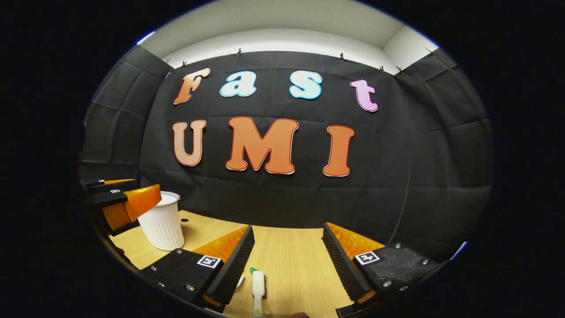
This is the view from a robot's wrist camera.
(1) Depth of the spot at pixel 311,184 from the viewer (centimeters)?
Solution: It's about 69.5 centimeters away.
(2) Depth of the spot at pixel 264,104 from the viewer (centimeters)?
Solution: It's about 67.2 centimeters away.
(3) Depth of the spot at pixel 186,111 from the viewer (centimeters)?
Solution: It's about 66.9 centimeters away.
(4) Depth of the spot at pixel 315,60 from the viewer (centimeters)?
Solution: It's about 66.3 centimeters away.
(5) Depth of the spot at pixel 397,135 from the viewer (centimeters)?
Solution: It's about 67.5 centimeters away.
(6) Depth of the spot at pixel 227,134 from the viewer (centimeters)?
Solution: It's about 68.3 centimeters away.
